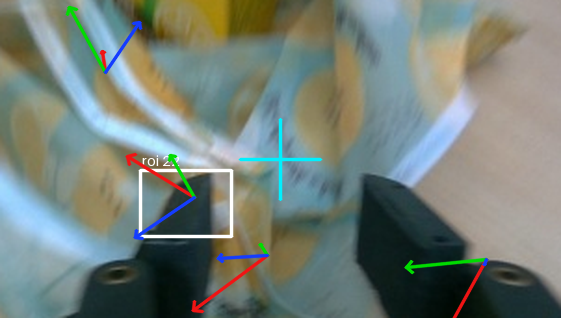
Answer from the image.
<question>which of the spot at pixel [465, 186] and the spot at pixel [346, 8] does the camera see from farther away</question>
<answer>The spot at pixel [465, 186].</answer>
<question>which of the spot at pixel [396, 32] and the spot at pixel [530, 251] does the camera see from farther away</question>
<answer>The spot at pixel [530, 251].</answer>
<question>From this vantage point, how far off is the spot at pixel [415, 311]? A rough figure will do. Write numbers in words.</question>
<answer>Seven centimetres.</answer>
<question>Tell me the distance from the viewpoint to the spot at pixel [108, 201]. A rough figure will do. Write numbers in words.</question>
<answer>Twelve centimetres.</answer>
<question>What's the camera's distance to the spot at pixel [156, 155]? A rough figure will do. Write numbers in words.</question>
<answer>Thirteen centimetres.</answer>
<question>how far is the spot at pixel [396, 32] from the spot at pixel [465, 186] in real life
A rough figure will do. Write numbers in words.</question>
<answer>Eight centimetres.</answer>
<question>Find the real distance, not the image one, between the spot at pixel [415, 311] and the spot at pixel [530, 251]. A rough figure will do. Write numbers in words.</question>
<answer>Eleven centimetres.</answer>
